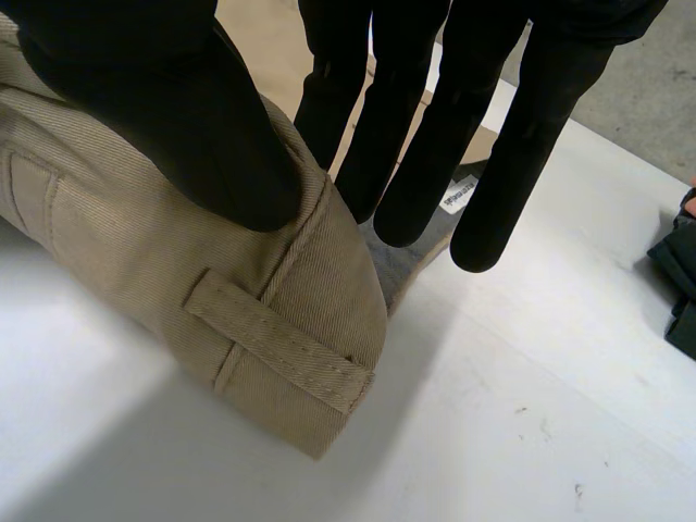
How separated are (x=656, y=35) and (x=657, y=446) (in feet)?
1.853

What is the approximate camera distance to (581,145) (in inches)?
21.00

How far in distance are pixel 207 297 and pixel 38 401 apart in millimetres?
57

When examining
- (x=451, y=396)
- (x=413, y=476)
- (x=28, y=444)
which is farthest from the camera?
(x=451, y=396)

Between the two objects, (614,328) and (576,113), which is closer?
(614,328)

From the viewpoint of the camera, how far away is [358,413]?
156 mm

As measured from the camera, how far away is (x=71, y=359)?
13.4 centimetres

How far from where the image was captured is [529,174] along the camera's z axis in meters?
0.119

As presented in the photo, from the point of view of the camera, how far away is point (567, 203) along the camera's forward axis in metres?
0.367

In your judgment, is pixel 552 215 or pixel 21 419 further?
pixel 552 215

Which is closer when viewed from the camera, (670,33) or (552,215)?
(552,215)

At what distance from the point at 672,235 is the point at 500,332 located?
167mm

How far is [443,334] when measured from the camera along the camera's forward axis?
201 mm

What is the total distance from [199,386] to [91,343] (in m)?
0.038

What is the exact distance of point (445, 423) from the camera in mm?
166

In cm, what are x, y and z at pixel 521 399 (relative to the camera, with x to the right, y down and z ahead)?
(7.8, 6.3, 18.9)

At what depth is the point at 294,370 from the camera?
12.5 centimetres

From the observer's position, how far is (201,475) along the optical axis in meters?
0.123

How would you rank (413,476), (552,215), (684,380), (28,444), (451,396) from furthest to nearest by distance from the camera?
(552,215) → (684,380) → (451,396) → (413,476) → (28,444)

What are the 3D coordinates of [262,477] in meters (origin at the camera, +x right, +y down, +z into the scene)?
(-0.025, 0.067, 0.129)

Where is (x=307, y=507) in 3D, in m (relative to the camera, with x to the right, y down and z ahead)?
(-0.011, 0.075, 0.127)

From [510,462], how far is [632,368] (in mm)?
119

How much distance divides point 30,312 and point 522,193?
0.523 feet
